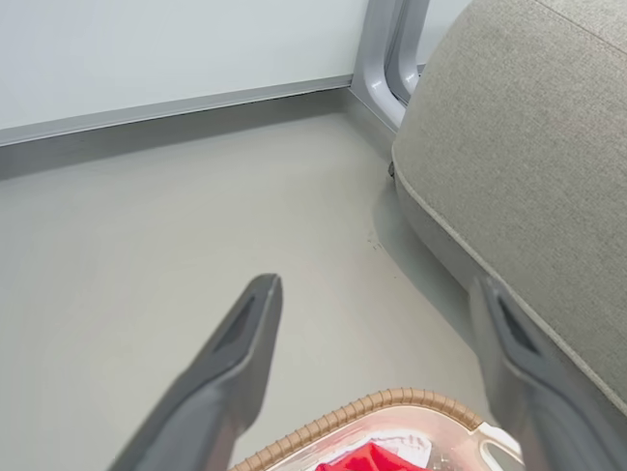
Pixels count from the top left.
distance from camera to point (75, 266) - 465 mm
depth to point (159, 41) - 516 mm
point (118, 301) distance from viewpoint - 449 mm
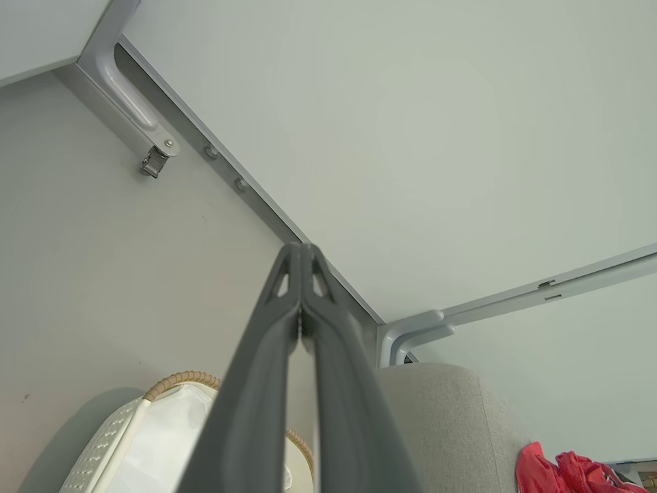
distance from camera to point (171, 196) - 577 mm
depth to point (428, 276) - 794 mm
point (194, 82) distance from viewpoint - 558 mm
